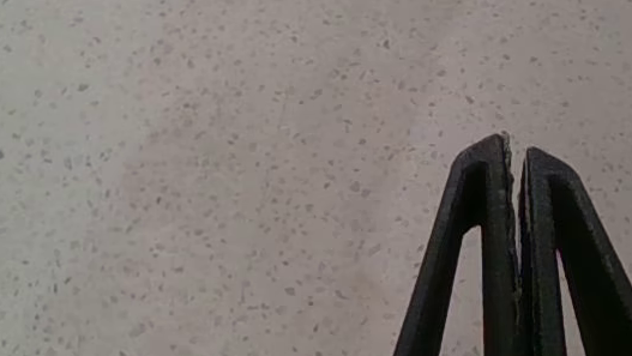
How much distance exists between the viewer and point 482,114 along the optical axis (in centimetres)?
33.2

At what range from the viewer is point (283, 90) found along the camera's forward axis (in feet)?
1.14

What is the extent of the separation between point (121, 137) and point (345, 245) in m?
0.11

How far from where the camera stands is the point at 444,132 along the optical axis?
0.33 m

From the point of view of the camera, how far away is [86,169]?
334 millimetres

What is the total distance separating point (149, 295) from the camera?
11.97 inches

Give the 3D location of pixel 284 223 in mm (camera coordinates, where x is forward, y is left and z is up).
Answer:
(313, 11, -18)

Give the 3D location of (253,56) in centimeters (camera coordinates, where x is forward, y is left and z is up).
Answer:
(35.6, 2.6, 5.4)

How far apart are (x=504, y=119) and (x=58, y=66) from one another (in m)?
0.20

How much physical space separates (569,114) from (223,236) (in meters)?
0.15

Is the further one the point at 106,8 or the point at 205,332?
the point at 106,8

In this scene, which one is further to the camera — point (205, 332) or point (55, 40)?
point (55, 40)

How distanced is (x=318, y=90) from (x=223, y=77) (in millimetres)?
42

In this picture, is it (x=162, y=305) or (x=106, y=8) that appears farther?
(x=106, y=8)

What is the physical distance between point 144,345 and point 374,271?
0.290 feet

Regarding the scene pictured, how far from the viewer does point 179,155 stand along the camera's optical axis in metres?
0.33

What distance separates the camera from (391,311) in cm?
29.1

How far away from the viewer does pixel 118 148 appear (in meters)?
0.34

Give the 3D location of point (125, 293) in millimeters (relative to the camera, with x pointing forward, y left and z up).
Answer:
(305, 70, -44)

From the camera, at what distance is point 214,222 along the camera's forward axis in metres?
0.32

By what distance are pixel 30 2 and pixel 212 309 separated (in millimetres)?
180
